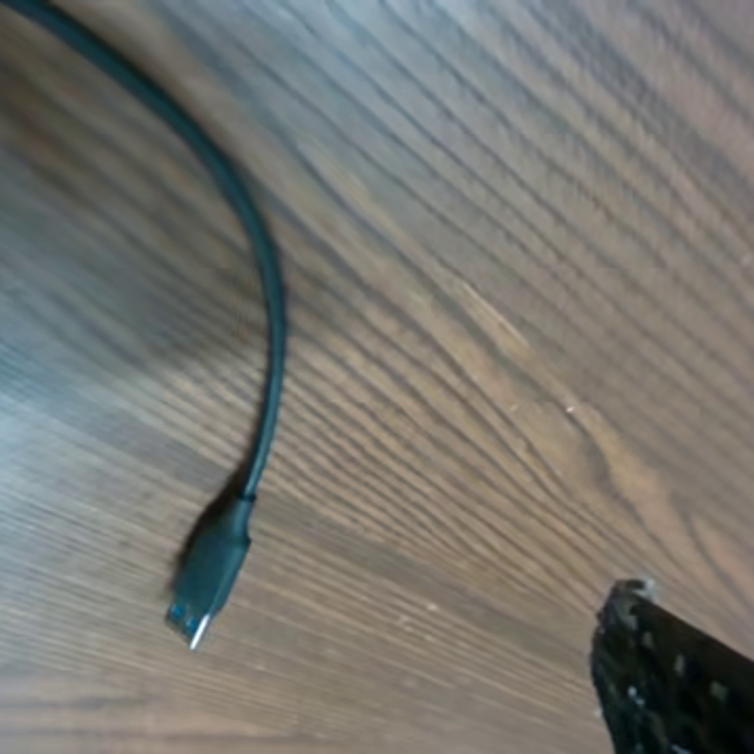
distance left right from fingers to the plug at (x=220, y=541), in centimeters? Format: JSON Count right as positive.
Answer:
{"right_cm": -2.0}
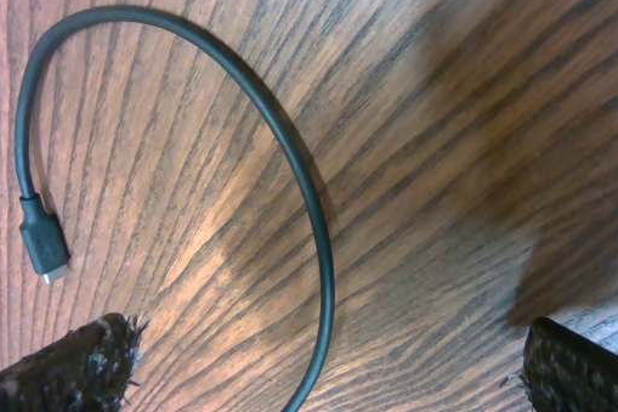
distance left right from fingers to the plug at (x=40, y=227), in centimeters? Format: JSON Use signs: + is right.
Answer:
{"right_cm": -11.8}
